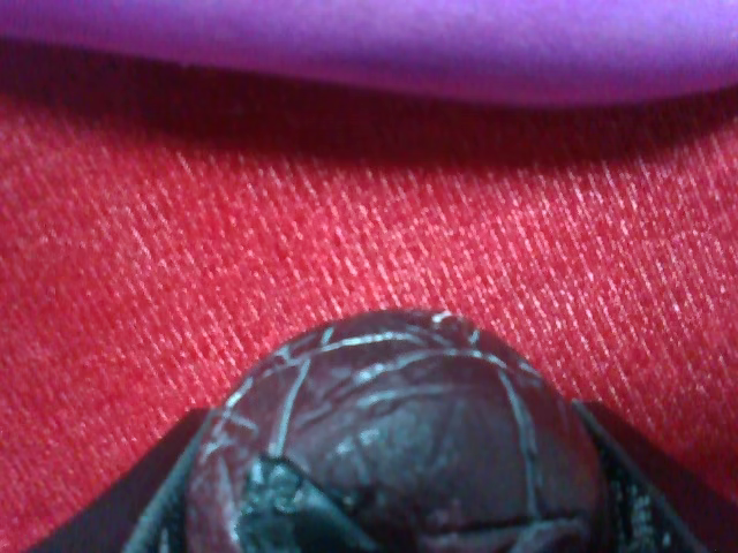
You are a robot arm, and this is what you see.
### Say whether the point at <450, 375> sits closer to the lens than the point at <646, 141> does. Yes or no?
yes

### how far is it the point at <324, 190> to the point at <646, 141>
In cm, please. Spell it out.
five centimetres

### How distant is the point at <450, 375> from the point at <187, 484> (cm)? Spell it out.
four centimetres

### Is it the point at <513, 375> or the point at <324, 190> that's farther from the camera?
the point at <324, 190>

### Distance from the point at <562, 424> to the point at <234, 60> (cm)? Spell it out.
six centimetres

